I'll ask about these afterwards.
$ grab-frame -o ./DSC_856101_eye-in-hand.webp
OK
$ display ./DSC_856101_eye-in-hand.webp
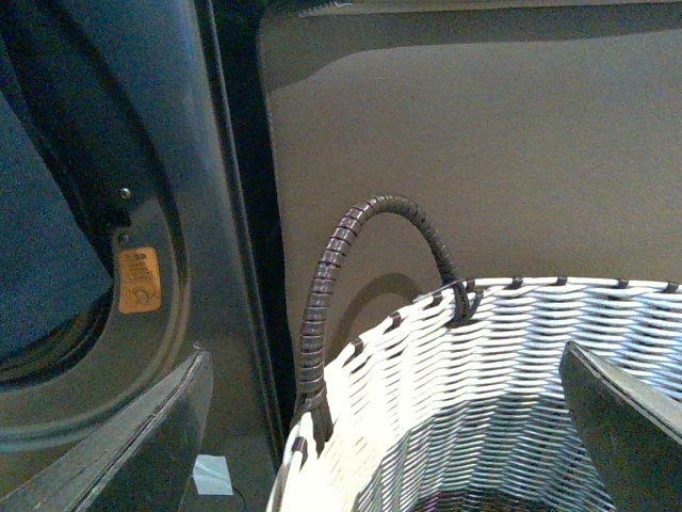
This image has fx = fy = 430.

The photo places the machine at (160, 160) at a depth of 11.5 inches.
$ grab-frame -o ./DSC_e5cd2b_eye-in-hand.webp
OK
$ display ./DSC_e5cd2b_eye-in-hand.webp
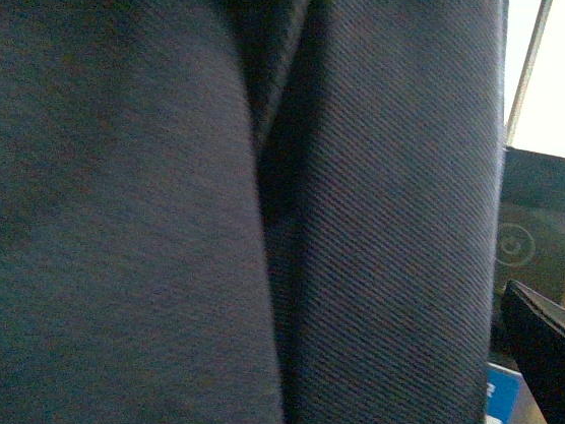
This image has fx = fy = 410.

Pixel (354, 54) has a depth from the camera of 2.4 inches.
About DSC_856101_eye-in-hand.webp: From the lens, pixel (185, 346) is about 14.8 inches away.
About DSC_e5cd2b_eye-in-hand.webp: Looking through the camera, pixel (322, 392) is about 2.6 inches away.
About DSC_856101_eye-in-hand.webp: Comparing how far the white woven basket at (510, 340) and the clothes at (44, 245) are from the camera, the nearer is the clothes.
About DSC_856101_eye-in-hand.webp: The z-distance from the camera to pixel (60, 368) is 16.0 inches.
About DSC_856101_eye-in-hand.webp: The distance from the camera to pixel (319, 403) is 7.9 inches.
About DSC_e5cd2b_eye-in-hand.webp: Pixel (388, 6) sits 2.5 inches from the camera.
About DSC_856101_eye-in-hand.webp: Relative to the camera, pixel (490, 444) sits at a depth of 15.1 inches.
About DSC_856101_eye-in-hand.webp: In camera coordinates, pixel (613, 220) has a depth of 12.5 inches.
